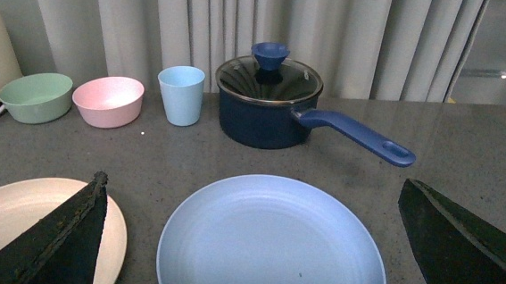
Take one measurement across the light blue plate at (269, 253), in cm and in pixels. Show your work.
Actual size ~ 22.3 cm
Edge pixels: (158, 247), (377, 247)
Apparent size = 377 - 158 = 219 px
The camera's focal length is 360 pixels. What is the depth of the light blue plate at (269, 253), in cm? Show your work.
Depth = focal length * actual size / apparent size = 360 * 22.3 / 219 = 36.7 cm
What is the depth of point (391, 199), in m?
0.463
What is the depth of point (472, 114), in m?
0.665
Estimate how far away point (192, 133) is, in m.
0.591
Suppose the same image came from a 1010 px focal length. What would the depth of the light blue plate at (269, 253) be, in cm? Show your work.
Depth = focal length * actual size / apparent size = 1010 * 22.3 / 219 = 102.8 cm
